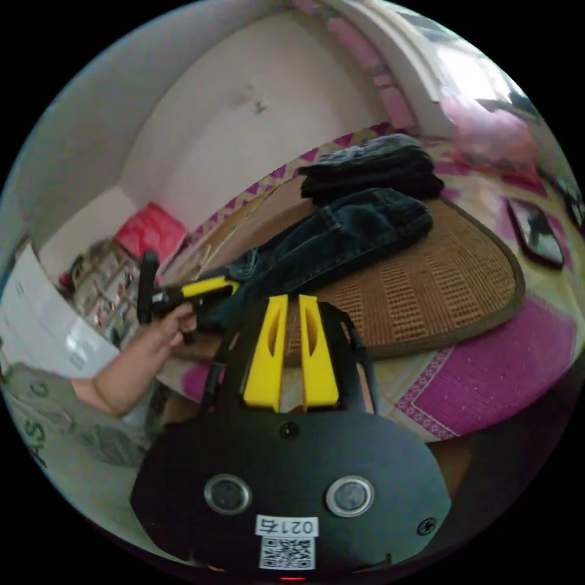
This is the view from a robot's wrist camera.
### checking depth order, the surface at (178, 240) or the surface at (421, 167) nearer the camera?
The surface at (421, 167).

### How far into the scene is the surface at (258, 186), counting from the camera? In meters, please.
1.83 m.

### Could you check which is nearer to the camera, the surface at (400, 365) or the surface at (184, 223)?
The surface at (400, 365).

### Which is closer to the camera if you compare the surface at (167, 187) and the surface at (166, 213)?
The surface at (167, 187).

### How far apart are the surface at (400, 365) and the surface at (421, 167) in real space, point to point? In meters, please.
0.41 m.

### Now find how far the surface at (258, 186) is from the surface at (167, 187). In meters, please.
1.55 m.

